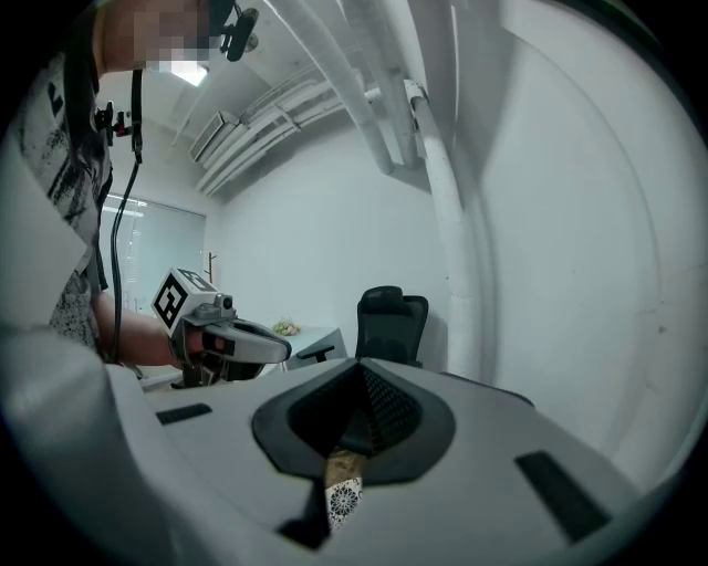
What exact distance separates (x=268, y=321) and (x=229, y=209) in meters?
1.994

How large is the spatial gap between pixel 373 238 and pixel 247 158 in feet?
6.551

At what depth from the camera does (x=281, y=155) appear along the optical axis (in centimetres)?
177.8

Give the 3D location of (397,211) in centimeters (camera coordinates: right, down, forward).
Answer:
(30.6, -50.9, 119.8)

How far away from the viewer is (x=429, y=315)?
1096 millimetres

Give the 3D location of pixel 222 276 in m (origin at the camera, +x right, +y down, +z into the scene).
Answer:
(-2.059, -0.028, 2.165)

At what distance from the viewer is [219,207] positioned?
2.364m

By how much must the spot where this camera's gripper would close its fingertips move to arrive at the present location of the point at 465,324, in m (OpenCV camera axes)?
(0.406, 0.116, 0.438)

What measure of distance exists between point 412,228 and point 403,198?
0.253 meters

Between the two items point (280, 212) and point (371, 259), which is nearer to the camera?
point (371, 259)

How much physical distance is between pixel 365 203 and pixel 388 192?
0.679ft

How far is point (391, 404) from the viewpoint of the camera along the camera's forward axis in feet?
0.223

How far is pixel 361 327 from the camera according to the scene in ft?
3.847

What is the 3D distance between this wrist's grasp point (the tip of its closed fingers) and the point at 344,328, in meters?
1.292

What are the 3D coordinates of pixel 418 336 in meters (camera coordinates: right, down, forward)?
(0.352, 0.332, 0.898)

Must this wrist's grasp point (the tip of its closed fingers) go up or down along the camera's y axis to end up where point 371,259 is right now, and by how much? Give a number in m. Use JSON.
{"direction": "up", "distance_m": 0.203}

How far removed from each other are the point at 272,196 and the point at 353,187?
1090mm

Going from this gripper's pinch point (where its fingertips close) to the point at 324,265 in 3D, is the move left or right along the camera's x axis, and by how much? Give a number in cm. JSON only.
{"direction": "left", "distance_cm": 27.6}

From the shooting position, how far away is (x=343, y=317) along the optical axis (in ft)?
4.426

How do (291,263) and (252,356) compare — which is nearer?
(252,356)

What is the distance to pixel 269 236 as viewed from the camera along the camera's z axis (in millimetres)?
1747

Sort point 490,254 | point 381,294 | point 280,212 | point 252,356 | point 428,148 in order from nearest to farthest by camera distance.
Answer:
point 252,356 < point 428,148 < point 490,254 < point 381,294 < point 280,212

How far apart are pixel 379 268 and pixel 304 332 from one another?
0.790 m

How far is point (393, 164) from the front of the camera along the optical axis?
1185 mm

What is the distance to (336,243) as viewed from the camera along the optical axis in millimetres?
1395

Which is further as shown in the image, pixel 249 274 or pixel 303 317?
pixel 249 274

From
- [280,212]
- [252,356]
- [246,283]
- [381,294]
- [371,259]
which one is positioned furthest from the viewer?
[246,283]
